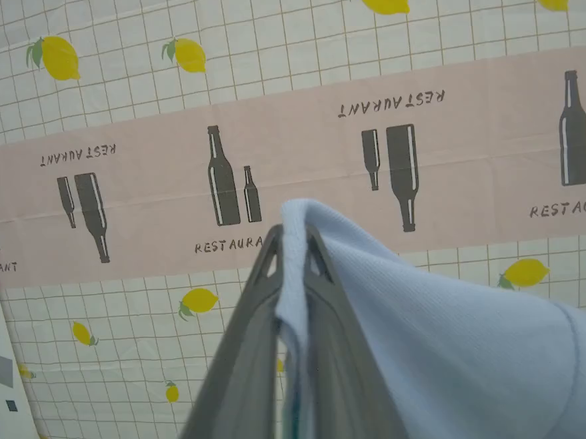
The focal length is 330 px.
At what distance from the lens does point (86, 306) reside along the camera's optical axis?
0.66 m

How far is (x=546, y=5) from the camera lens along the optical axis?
490mm

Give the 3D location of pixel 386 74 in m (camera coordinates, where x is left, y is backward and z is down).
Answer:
(-0.154, -0.530, -0.239)

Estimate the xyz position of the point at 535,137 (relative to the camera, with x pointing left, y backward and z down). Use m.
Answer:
(-0.394, -0.527, -0.134)

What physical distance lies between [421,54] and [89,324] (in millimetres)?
819

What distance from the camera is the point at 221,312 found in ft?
2.08

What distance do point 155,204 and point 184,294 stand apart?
18.5 cm

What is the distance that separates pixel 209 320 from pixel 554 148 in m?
0.68

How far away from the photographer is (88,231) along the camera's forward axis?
2.067ft

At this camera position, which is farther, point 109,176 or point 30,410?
point 30,410

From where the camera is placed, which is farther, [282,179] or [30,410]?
[30,410]

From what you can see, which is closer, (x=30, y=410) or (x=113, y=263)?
(x=113, y=263)

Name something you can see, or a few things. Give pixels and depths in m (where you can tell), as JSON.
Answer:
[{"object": "printed backdrop", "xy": [455, 150], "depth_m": 0.542}, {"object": "garment", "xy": [455, 356]}]

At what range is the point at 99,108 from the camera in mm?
580

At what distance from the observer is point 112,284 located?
0.65 m

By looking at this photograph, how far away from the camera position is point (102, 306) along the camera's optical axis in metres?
0.66

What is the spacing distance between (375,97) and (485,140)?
0.19 meters

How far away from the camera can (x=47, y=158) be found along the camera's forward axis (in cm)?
60.7
